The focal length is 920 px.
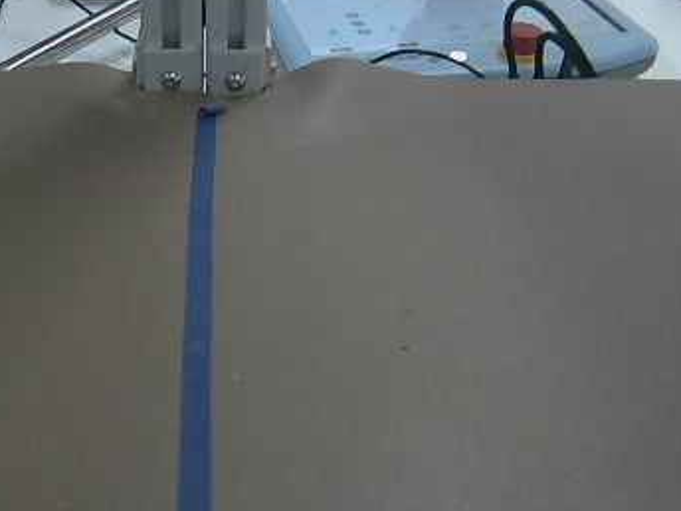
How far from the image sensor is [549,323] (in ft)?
1.138

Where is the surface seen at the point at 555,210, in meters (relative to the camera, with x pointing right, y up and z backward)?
(0.092, 0.019, -0.407)

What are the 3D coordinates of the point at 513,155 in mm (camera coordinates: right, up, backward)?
(81, 47, -443)

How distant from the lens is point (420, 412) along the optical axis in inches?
11.99

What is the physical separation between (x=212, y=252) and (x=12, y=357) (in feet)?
0.299

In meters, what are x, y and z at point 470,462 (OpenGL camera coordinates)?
(0.040, -0.065, -0.290)

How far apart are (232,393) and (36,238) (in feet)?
0.385

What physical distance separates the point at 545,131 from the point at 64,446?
0.288 meters

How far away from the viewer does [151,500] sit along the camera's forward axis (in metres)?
0.267

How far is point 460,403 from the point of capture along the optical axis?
0.310 meters

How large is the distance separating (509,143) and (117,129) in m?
0.189

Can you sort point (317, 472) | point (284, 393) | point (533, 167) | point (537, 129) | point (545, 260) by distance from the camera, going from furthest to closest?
1. point (537, 129)
2. point (533, 167)
3. point (545, 260)
4. point (284, 393)
5. point (317, 472)

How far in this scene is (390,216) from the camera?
39.5 centimetres

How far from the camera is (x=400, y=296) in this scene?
35.3 cm

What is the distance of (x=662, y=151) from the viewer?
1.498ft

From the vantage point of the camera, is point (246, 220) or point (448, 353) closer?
point (448, 353)

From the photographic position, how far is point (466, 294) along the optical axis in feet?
1.172

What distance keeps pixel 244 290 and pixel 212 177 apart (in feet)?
0.261

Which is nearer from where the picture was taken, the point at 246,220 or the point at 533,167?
the point at 246,220

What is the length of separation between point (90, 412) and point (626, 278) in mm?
214

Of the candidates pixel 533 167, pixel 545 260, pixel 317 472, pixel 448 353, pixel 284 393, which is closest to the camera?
pixel 317 472

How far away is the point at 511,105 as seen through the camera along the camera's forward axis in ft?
1.589

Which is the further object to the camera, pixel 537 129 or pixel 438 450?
pixel 537 129
